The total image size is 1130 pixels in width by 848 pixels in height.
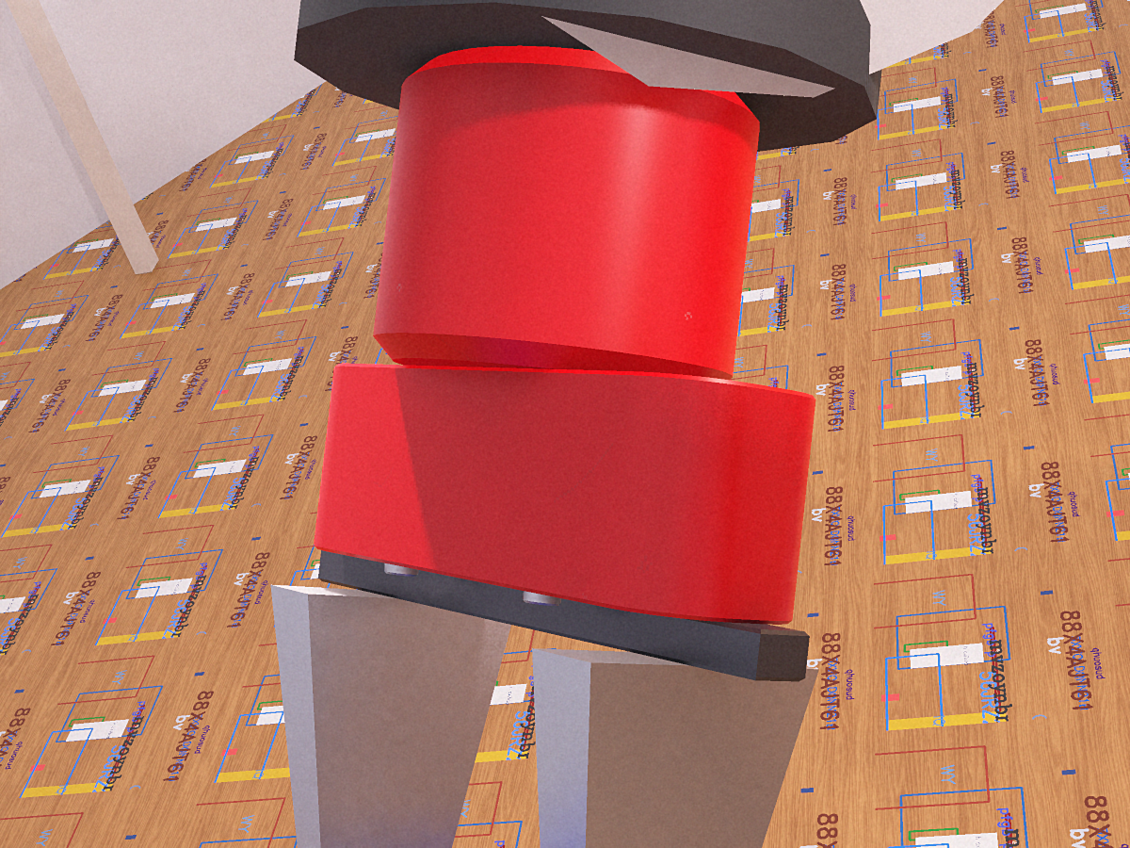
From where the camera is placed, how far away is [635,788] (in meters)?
0.207

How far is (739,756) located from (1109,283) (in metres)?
2.379

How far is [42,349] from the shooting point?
10.369ft

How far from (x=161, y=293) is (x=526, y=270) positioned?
309.6 cm

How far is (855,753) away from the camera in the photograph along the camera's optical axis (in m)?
1.885

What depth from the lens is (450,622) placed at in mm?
269

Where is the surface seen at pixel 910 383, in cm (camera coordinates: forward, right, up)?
(239.3, 47.9, 5.6)

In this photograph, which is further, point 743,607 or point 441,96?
point 441,96

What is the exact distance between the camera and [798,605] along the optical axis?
2.096 m

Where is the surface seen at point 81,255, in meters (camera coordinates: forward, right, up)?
(3.441, -0.966, 0.336)

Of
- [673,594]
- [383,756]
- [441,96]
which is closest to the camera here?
[673,594]

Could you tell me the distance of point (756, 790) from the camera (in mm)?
220

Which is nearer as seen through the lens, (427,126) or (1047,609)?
(427,126)

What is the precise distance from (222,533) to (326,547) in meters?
2.328

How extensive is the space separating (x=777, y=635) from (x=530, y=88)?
76 millimetres

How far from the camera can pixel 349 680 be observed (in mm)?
258

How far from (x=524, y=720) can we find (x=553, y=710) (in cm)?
188.2

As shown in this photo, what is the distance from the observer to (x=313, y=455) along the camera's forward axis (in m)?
2.641

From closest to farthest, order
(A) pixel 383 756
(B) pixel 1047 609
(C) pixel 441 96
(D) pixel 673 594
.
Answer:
(D) pixel 673 594, (C) pixel 441 96, (A) pixel 383 756, (B) pixel 1047 609

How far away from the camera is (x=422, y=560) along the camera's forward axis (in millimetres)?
240

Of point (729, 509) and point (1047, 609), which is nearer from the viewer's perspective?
point (729, 509)

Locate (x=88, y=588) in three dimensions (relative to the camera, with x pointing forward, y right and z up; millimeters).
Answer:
(2514, -695, -240)

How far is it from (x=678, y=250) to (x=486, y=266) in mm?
25
